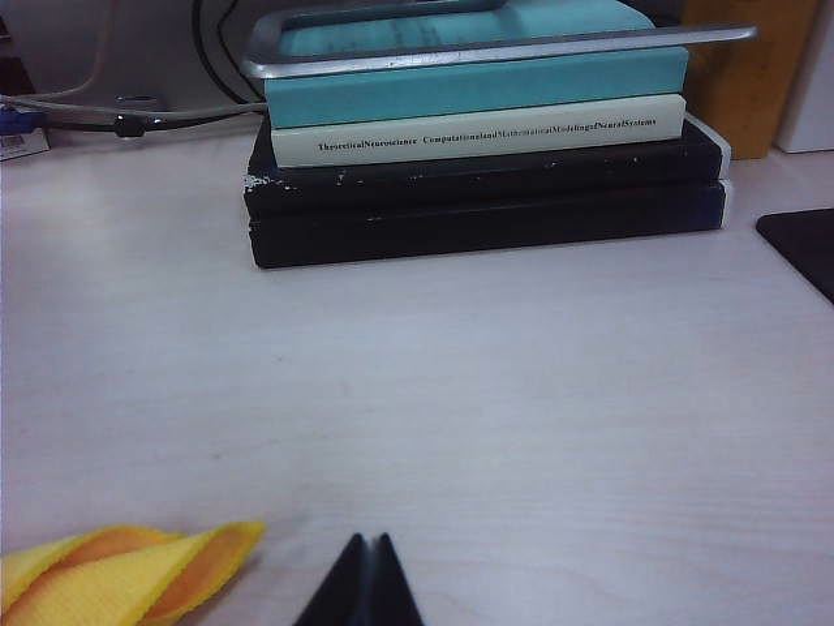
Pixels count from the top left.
to get to the rag, which way does the gripper go and how far on each axis
Reply in plain English.
You'd move 8.9 centimetres left, 9.1 centimetres down and 5.5 centimetres forward.
is the books left of the jaws
Nope
Along the gripper's pointing direction, would the books lie beyond a 60 centimetres advance?
Nope
